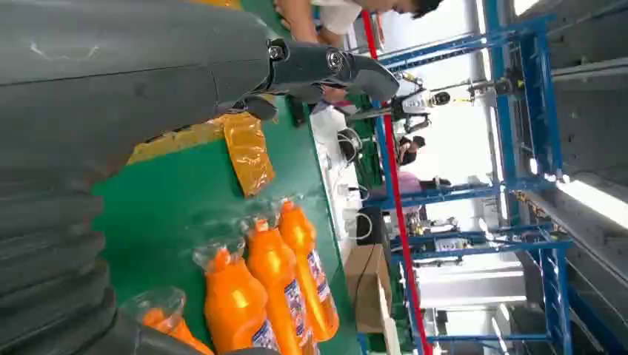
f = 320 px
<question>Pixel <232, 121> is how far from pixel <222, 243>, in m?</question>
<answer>About 0.195 m.</answer>
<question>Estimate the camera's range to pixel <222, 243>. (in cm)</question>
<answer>About 37.0 cm.</answer>
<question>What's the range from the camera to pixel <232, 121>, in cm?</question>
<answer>About 47.7 cm.</answer>
